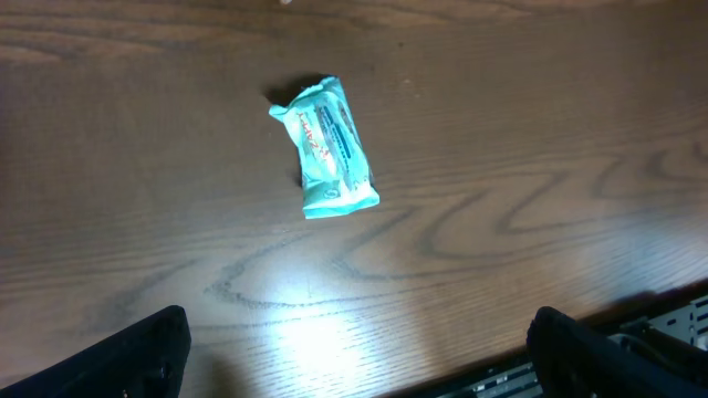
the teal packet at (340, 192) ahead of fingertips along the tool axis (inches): 8.4
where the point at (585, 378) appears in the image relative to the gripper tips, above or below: below
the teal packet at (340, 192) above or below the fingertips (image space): above
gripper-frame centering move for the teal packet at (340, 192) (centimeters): left: 1.4 / down: 6.1
